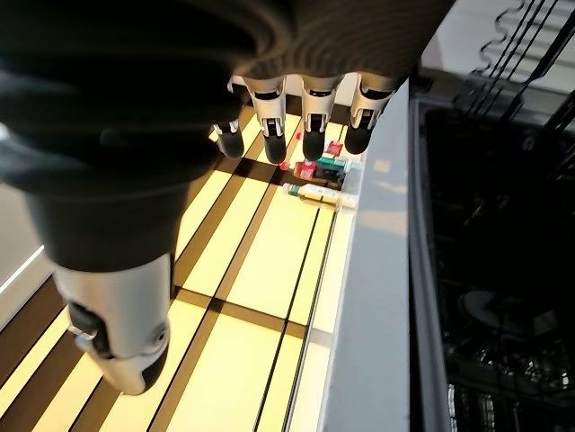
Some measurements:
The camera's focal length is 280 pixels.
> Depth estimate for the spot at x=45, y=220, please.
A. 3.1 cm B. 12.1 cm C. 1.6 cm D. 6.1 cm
D
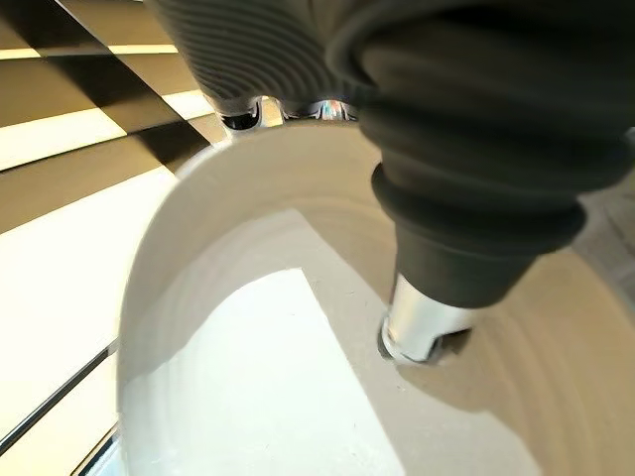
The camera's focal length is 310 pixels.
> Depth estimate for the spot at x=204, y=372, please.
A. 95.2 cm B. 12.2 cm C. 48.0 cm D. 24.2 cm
B
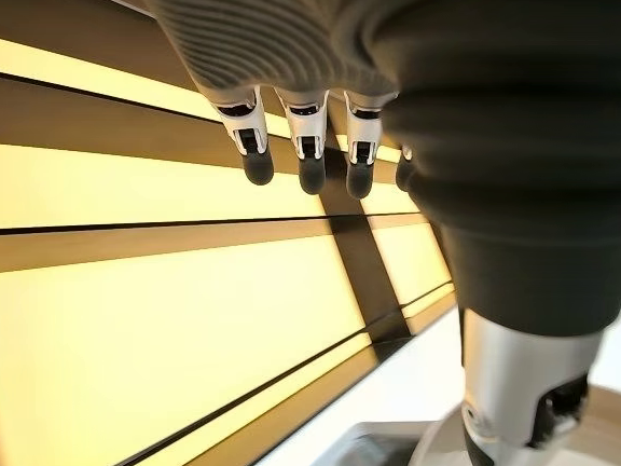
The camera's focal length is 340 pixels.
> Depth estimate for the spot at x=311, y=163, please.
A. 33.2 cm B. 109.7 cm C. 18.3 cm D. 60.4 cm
C
